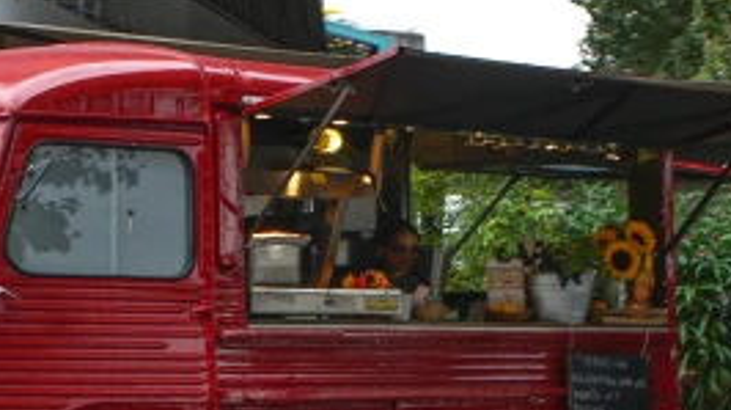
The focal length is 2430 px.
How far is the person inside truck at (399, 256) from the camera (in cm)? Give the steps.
Edges: (397, 219), (412, 293)
Actual size ≈ 36.7 cm
Size in pixels = √((412 − 397)² + (293 − 219)²) = 76 px
Depth = focal length × actual size / size in pixels = 2430 × 36.7 / 76 = 1173.4 cm
